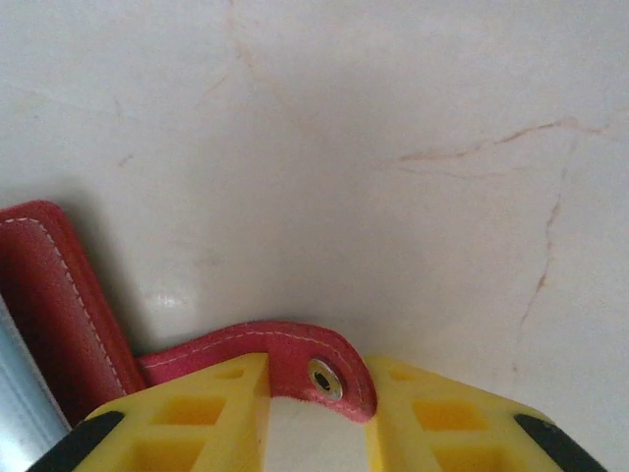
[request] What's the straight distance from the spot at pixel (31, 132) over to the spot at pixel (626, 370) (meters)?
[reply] roughly 0.149m
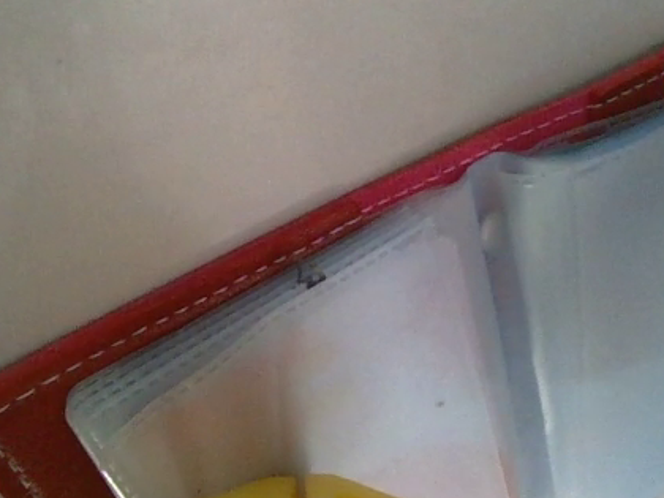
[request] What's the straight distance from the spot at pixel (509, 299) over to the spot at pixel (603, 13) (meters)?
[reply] roughly 0.048m
